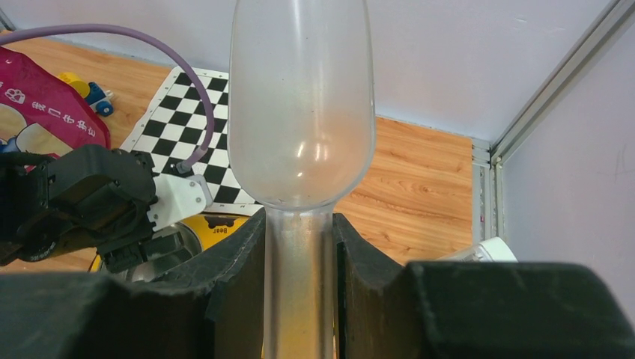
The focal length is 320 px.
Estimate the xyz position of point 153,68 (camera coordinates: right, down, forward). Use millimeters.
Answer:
(-362, -246, 717)

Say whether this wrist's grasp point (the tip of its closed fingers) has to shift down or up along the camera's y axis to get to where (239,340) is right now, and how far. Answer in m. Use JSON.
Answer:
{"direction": "down", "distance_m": 0.026}

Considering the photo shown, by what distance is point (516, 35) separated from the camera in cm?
49.4

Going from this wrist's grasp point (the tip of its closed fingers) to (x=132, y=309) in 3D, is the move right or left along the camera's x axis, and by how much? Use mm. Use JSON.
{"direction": "left", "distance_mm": 18}

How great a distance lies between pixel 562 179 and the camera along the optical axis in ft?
1.504

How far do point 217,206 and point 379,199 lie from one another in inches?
10.91

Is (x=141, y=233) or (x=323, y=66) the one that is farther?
(x=141, y=233)

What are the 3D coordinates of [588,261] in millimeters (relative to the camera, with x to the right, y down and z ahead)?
(326, 99, 377)

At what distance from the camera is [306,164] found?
0.118 m

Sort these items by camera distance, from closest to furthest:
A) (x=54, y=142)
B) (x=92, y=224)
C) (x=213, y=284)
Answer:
(x=213, y=284) → (x=92, y=224) → (x=54, y=142)

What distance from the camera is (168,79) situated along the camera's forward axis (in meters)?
0.698

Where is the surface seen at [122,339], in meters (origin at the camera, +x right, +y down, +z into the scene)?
(-0.024, 0.021, 0.040)

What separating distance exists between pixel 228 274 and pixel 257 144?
0.058 meters

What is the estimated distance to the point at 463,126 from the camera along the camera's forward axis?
25.79 inches

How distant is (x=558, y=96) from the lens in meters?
0.514

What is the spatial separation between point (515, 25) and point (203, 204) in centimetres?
51.8

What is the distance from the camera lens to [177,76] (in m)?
0.705

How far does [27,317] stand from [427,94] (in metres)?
0.661

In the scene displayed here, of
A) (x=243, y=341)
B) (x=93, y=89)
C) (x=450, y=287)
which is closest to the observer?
(x=450, y=287)

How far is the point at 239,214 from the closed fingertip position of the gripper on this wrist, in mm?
400

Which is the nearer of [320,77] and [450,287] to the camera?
[450,287]

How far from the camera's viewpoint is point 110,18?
0.680 m

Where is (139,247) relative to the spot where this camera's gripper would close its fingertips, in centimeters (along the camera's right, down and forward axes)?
(-19.9, 6.4, 22.5)

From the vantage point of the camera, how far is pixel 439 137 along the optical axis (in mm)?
652

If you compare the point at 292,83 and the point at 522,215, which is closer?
the point at 292,83

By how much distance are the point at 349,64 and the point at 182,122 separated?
0.585 meters

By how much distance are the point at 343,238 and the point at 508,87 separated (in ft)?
1.956
